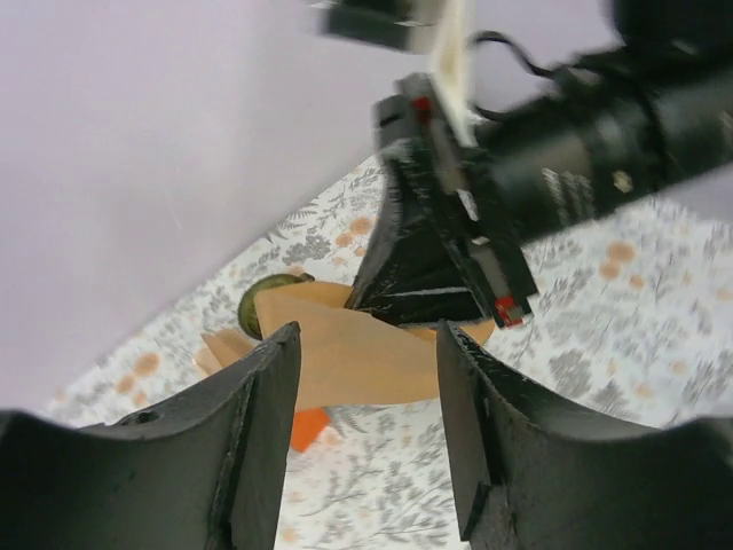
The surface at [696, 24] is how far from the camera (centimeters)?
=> approx. 13.2 cm
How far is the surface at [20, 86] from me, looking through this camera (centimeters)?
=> approx. 46.3 cm
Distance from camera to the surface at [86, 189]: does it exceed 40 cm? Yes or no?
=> yes
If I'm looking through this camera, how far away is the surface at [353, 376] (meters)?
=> approx. 0.257 m
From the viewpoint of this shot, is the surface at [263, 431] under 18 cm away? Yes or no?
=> yes
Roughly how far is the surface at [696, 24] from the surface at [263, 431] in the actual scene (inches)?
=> approx. 6.5 in
